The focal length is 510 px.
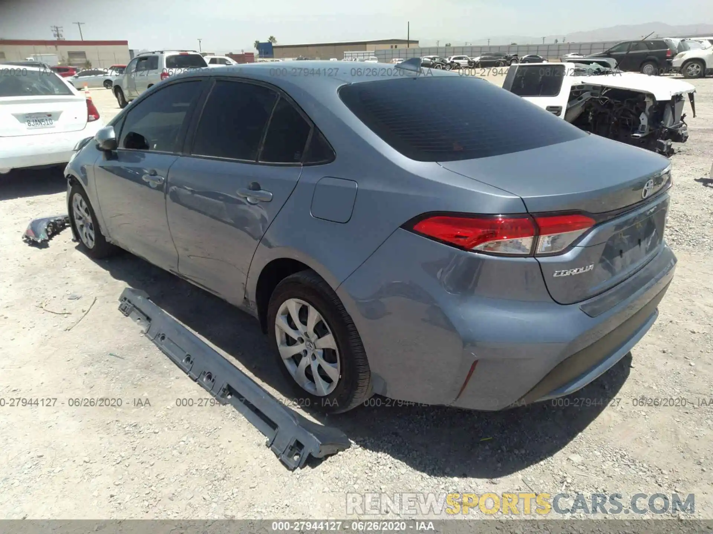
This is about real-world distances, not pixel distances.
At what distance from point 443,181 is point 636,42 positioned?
26.2 meters

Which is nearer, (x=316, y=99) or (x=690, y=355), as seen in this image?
(x=316, y=99)

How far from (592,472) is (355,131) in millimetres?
1904

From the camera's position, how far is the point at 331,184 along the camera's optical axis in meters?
2.33

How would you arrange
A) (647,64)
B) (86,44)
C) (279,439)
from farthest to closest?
1. (86,44)
2. (647,64)
3. (279,439)

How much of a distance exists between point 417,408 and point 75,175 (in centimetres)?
356

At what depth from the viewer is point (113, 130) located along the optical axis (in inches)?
154

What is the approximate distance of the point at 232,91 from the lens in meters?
3.05

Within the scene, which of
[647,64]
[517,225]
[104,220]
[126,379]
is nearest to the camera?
[517,225]

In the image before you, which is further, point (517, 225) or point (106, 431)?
point (106, 431)

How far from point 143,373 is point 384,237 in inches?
74.0

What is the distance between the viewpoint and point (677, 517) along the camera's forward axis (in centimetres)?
213

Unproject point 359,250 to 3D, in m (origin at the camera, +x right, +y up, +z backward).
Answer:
(0.01, 0.07, -2.20)

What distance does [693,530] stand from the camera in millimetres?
2072

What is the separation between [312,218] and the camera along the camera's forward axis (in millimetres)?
2385

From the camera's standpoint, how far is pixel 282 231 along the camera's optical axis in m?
2.52

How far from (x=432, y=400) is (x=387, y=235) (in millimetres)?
738

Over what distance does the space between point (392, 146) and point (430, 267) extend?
1.97 ft

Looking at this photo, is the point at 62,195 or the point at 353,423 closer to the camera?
the point at 353,423

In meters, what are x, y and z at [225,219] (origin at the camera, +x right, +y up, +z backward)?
(-0.73, 0.27, -2.87)

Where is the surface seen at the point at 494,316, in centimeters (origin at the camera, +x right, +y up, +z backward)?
(53, -19, -196)

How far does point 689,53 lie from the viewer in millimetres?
22953

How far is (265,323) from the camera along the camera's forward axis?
2971mm
